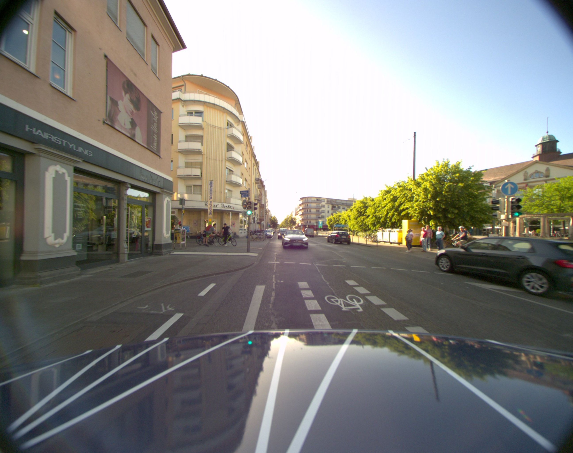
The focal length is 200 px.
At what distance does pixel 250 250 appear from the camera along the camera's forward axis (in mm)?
14072

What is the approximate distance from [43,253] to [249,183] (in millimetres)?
34028

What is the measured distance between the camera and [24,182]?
4606 mm

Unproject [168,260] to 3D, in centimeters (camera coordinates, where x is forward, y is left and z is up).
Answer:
(922, 546, -144)

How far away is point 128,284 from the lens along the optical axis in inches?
216

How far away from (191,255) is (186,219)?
1682cm

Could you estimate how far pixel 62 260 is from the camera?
519 cm

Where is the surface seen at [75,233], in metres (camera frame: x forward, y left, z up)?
(5.96, 6.29, -0.15)

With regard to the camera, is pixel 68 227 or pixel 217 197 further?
pixel 217 197

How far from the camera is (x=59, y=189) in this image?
5077 mm

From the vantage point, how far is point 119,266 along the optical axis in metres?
7.42

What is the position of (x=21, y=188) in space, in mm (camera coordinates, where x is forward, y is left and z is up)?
(4597, 6077, 915)

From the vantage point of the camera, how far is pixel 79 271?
19.6ft

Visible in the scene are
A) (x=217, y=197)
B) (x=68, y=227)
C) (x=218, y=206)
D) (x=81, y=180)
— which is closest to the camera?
(x=68, y=227)

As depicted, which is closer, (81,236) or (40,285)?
(40,285)

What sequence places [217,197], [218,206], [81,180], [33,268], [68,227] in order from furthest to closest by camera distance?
[217,197] > [218,206] > [81,180] > [68,227] > [33,268]

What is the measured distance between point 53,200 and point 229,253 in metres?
7.94

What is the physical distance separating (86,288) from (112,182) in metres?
3.67

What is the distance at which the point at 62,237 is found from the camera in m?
5.18

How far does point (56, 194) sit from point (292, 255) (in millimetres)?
9459

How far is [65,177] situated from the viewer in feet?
17.3

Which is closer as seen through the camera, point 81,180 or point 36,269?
point 36,269

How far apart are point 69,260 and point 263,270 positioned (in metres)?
5.51
